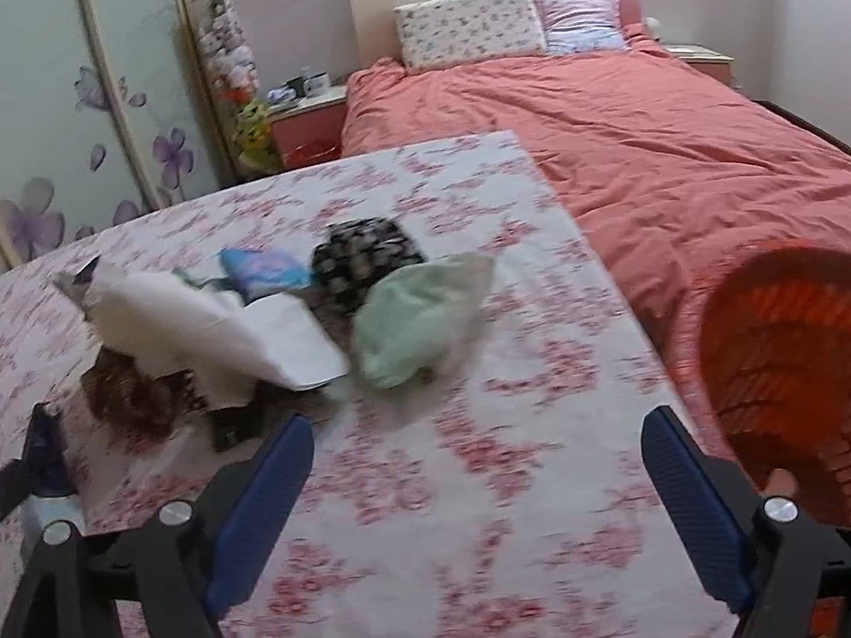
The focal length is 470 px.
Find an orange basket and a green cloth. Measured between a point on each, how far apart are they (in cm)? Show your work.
Orange basket: pixel (827, 364), depth ≈ 33.8 cm
Green cloth: pixel (416, 312), depth ≈ 23.6 cm
Difference across the image ≈ 35.2 cm
Depth difference = 33.8 - 23.6 = 10.2 cm
Straight-line distance = sqrt(difference across the image^2 + depth difference^2) = sqrt(35.2^2 + 10.2^2) = 36.6 cm
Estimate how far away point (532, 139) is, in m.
1.170
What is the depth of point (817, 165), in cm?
93.7
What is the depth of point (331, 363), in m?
0.226
